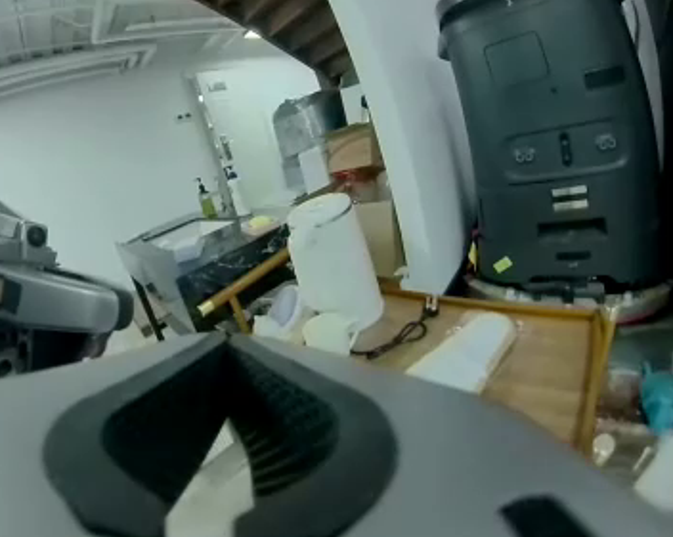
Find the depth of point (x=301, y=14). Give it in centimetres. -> 180cm.
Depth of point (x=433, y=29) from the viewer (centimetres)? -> 105cm.
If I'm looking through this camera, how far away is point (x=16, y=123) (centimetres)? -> 140cm.
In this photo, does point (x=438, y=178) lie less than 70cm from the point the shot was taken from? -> Nope.
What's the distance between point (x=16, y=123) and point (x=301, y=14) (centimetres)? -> 299cm.
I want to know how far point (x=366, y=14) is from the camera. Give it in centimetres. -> 67cm.
